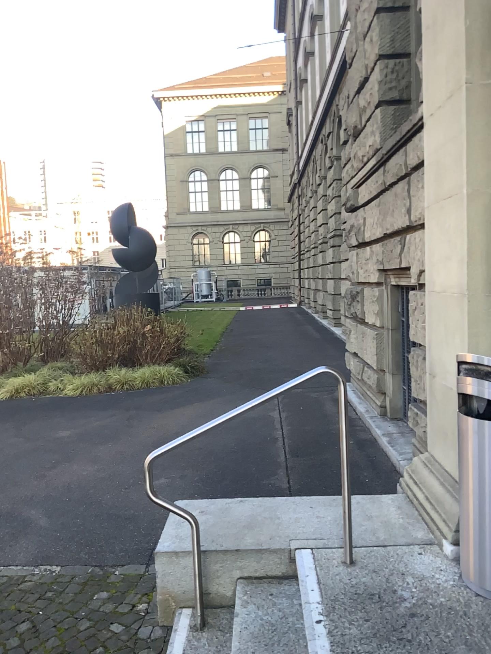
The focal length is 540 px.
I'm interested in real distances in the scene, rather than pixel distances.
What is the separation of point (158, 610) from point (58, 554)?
1049 millimetres

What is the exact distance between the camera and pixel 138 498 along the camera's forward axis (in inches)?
177

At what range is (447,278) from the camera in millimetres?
2904

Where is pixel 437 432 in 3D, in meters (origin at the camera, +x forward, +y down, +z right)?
(3.04, 0.63, 1.08)

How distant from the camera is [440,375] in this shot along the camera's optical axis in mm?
2998

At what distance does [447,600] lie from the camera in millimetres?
2273

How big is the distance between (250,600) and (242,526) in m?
0.46

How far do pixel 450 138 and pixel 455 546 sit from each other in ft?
6.69

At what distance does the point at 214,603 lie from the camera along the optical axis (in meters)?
2.77

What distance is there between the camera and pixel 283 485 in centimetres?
463

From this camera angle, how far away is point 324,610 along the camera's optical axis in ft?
7.54

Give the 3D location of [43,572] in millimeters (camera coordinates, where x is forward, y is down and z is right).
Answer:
(3424, 1596, -1269)

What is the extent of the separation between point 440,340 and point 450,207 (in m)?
0.72

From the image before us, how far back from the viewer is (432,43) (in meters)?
3.14

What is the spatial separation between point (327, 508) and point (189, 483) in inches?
80.0

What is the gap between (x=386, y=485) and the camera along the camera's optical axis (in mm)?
4531

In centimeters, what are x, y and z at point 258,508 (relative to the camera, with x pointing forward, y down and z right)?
(320, 112, 8)
